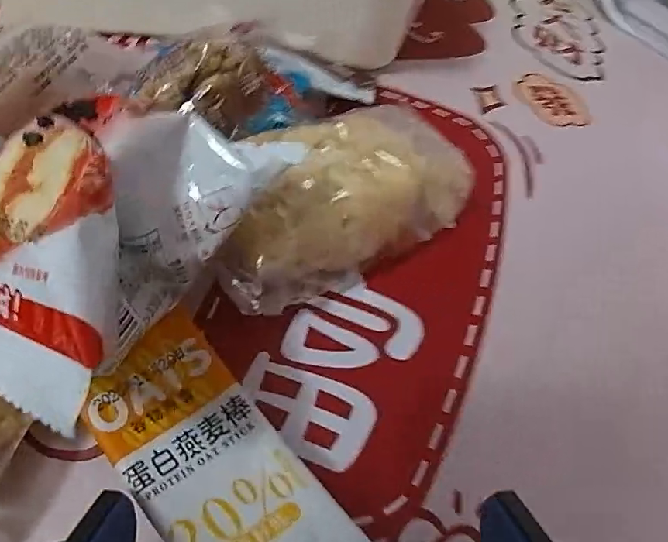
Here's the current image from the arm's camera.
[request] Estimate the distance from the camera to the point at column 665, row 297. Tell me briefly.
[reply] Estimated at 7.5 inches.
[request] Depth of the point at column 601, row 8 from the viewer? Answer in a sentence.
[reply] The camera is 15.5 inches from the point at column 601, row 8.
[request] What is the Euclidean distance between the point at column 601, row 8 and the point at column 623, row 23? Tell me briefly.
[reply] Straight line: 1.3 inches.
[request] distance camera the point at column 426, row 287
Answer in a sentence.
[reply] The camera is 6.7 inches from the point at column 426, row 287.
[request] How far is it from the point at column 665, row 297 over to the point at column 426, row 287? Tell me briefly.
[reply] Best guess: 5.1 inches.
